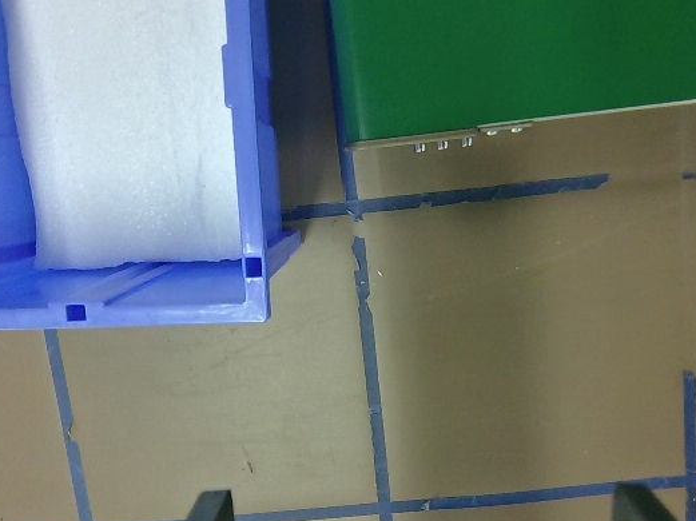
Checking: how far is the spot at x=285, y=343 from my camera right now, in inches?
I'd say 18.3 inches.
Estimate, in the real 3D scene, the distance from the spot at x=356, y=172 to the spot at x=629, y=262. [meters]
Around 0.209 meters, point to point.
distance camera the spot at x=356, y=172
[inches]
17.4 inches or so.
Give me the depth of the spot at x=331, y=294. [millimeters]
Roughly 456 millimeters.
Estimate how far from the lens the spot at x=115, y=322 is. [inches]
That's 12.6 inches.
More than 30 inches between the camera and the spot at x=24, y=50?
No.
